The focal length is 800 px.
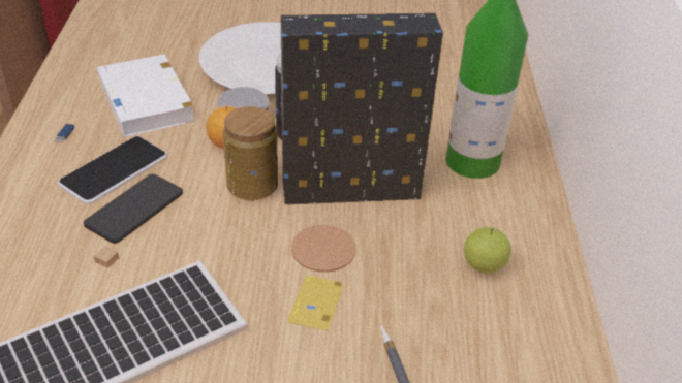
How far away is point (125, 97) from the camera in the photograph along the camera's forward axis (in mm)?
1327

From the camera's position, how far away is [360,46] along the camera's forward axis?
1024 mm

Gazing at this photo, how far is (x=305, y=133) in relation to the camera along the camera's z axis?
43.45 inches

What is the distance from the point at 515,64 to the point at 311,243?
0.379m

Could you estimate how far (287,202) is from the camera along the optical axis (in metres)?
1.182

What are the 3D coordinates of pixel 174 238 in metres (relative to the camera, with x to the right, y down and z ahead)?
(-0.233, 0.066, 1.122)

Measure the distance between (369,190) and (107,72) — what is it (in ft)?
1.716

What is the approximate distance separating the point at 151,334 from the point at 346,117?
384 millimetres

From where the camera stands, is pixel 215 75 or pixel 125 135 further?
pixel 215 75

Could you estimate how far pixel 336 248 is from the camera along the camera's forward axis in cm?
111.5

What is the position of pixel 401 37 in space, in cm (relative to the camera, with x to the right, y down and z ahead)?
(7.7, -19.5, 102.2)

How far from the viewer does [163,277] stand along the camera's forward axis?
1.047 m

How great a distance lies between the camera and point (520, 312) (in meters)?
1.042

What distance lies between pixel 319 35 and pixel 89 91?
559mm

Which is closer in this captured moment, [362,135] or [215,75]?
[362,135]

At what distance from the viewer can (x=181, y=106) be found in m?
1.313

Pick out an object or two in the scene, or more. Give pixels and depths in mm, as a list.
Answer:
- box (357, 105): 1083 mm
- phone (112, 169): 1220 mm
- keyboard (74, 360): 941 mm
- block (106, 257): 1073 mm

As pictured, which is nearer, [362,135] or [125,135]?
[362,135]
